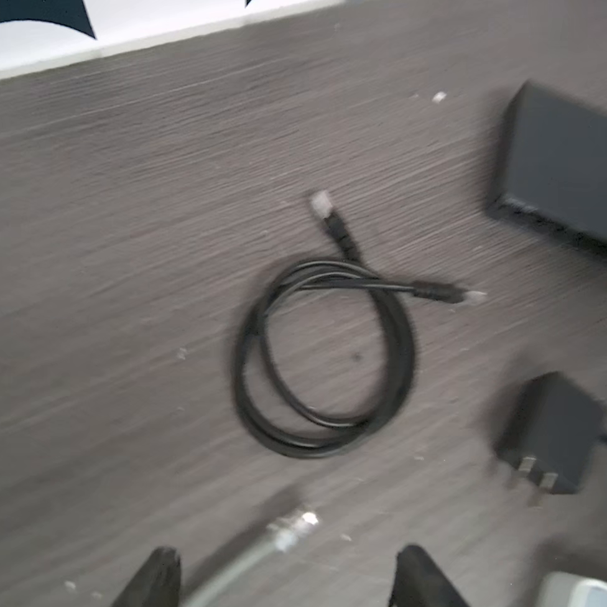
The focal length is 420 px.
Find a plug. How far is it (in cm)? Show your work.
Position in the image: (553, 430)
Endpoints: (531, 481), (576, 386)
Size in pixels = sqrt((576 - 531)**2 + (481 - 386)**2) = 105 px
Physical size ~ 5.3 cm
Depth = focal length * physical size / size in pixels = 420 * 5.3 / 105 = 21.2 cm
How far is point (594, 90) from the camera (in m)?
0.341
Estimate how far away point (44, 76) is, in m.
0.289
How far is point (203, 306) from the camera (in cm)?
24.4
